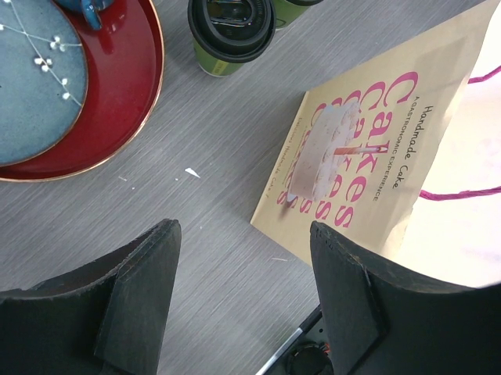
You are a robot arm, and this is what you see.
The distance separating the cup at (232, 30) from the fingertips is two hundred twenty-five millimetres.
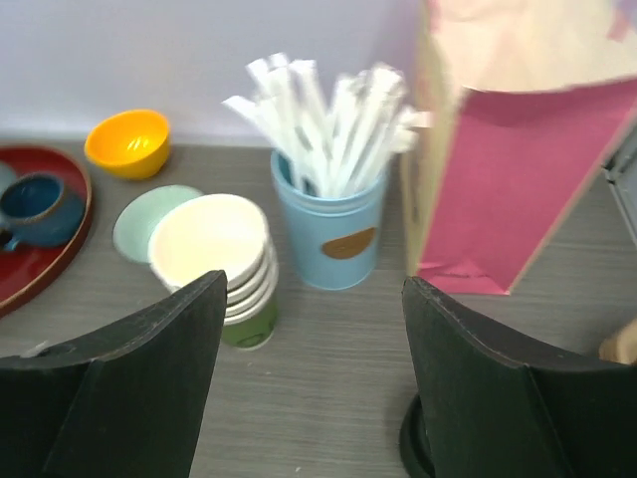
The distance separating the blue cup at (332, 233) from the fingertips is two hundred eight millimetres.
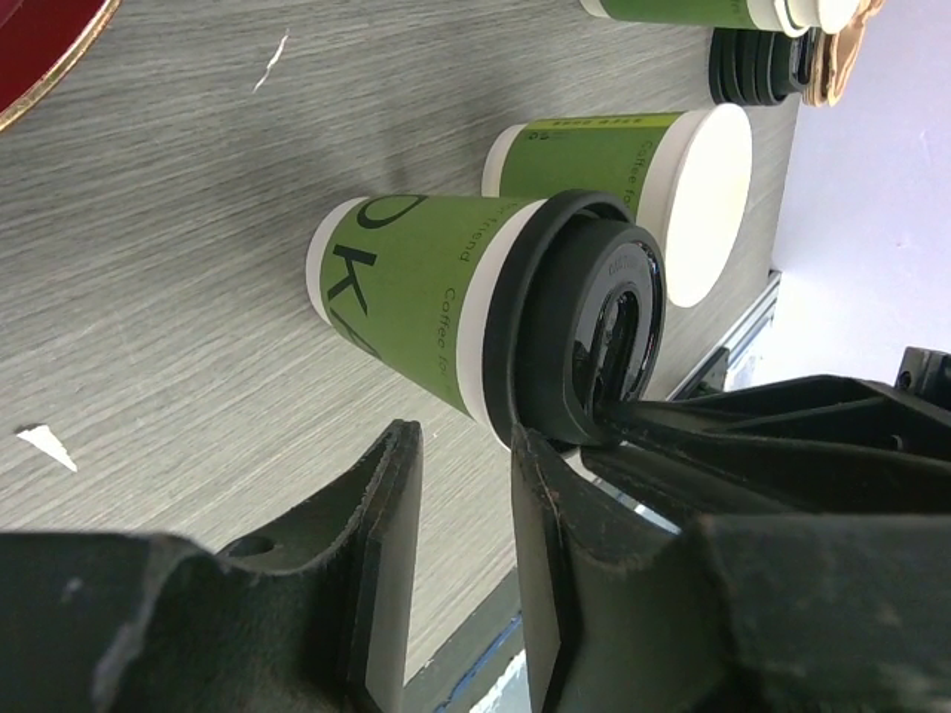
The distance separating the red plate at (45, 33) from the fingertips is one hundred forty millimetres.
